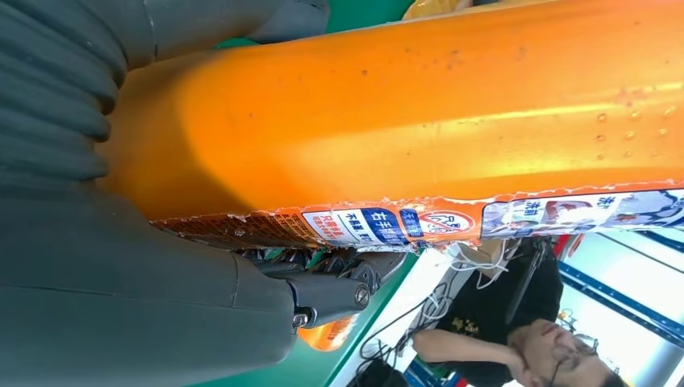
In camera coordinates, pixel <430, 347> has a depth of eight hundred thirty-six millimetres.
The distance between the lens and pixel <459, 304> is nine hundred seventeen millimetres.
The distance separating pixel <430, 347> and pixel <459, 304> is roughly one hundred fifty millimetres.
